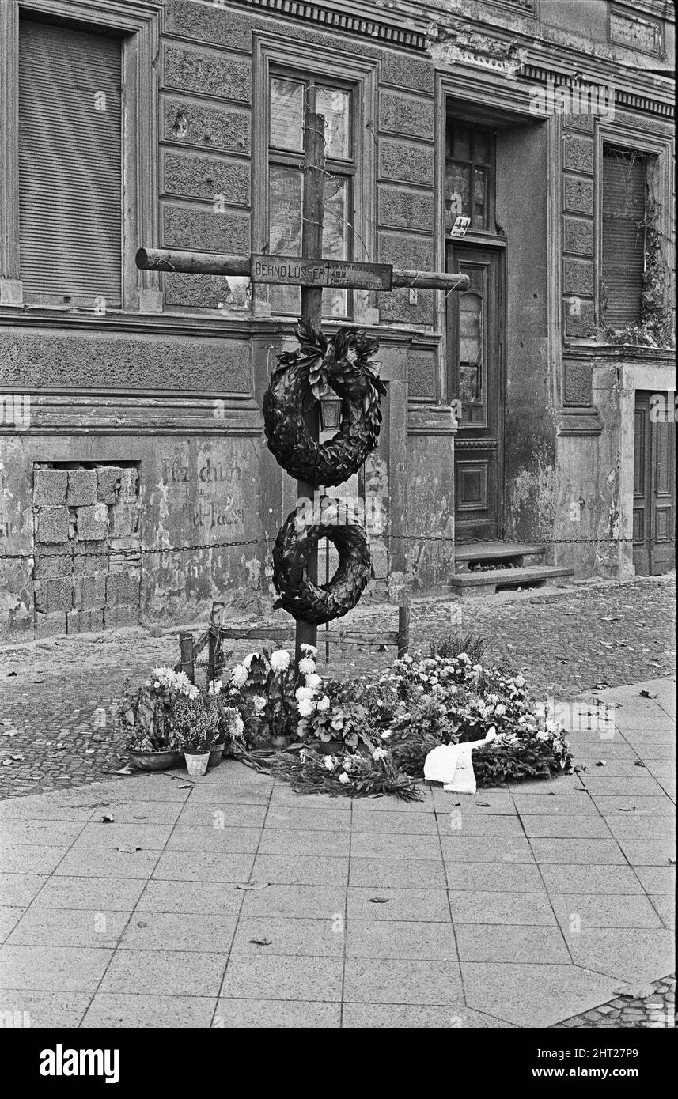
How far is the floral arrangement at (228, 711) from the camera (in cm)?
726.6
